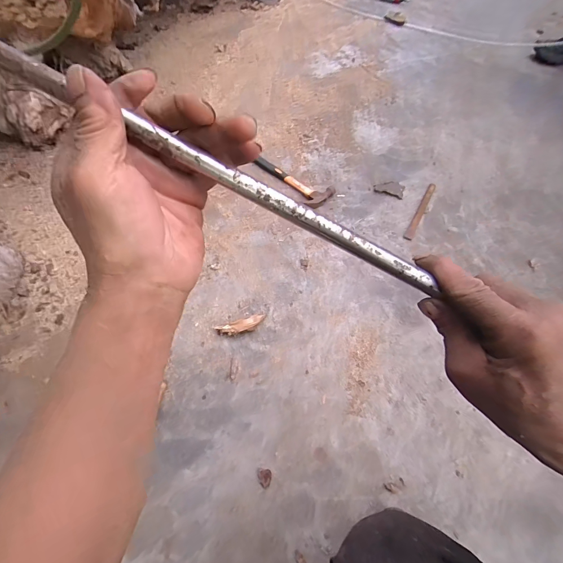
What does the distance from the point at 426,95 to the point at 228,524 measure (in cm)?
154.9

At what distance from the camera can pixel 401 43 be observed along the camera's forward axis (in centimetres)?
149.3

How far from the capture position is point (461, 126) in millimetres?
1215

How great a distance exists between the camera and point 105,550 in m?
0.206

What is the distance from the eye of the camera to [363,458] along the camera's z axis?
67.2 cm

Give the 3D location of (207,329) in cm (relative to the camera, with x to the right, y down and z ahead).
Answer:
(-18.0, 11.7, 79.9)

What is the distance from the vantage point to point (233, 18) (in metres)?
1.562

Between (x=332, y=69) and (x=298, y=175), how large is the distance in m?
0.665

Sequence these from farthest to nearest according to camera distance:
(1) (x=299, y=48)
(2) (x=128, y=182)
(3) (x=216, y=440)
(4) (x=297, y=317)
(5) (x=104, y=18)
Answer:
(1) (x=299, y=48), (5) (x=104, y=18), (4) (x=297, y=317), (3) (x=216, y=440), (2) (x=128, y=182)

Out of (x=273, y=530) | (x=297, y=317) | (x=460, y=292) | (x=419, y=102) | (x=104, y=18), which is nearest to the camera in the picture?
(x=460, y=292)

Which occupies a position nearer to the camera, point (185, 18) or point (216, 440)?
point (216, 440)

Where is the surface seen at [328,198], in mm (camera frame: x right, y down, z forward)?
(143, -253, 1015)

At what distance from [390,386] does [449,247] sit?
46.8 cm

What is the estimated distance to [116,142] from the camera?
182 mm

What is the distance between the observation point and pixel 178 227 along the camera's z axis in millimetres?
216

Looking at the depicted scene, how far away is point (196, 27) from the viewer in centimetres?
152.6

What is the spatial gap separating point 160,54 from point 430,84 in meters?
1.123

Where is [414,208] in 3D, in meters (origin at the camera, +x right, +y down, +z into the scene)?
(0.408, -0.224, 1.017)

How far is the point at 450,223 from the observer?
100.2 cm

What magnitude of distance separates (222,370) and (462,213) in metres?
0.854

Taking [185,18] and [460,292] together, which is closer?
[460,292]

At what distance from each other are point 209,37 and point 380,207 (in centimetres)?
117.9

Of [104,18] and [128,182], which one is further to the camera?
[104,18]
